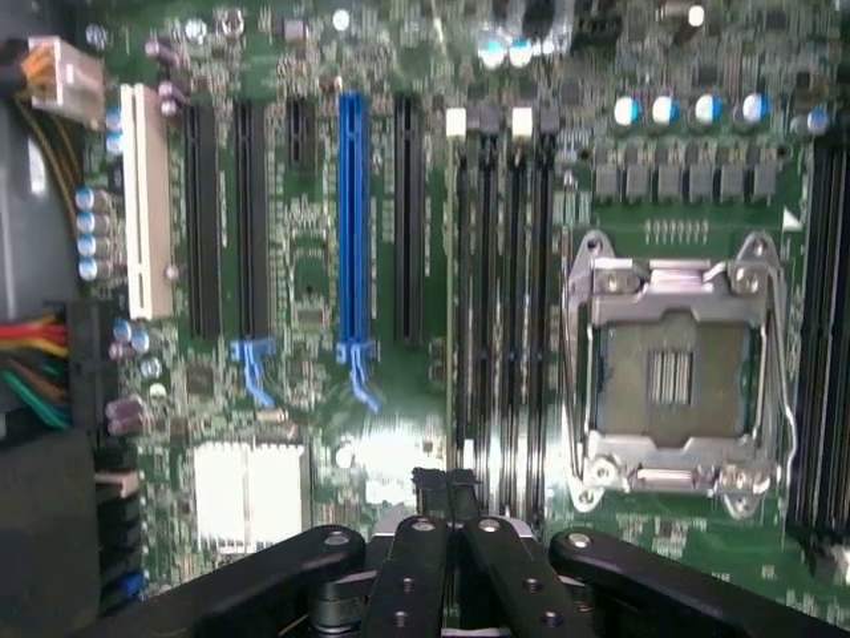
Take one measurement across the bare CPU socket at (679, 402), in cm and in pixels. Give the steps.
Actual span ≈ 8.5 cm
Endpoints: (679, 259), (679, 492)
Span in pixels = 492 − 259 = 233 px
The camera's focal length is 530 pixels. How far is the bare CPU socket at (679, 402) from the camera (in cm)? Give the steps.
Depth = focal length × actual span ÷ span in pixels = 530 × 8.5 ÷ 233 = 19.3 cm
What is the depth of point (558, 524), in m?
0.20
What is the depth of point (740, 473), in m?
0.19
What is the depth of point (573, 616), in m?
0.07
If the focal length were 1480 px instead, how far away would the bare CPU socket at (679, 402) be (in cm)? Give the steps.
Depth = focal length × actual span ÷ span in pixels = 1480 × 8.5 ÷ 233 = 54.0 cm
